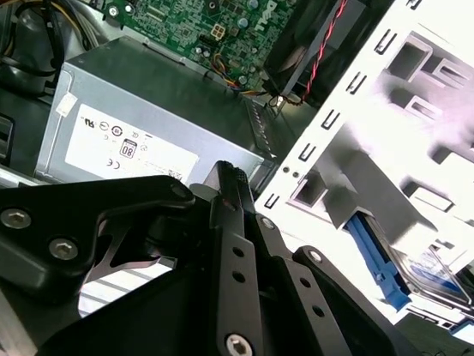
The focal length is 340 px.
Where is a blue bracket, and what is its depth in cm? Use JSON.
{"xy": [384, 270], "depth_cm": 30.3}
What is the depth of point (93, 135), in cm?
21.1
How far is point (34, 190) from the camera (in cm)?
8.5
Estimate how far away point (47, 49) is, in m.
0.325
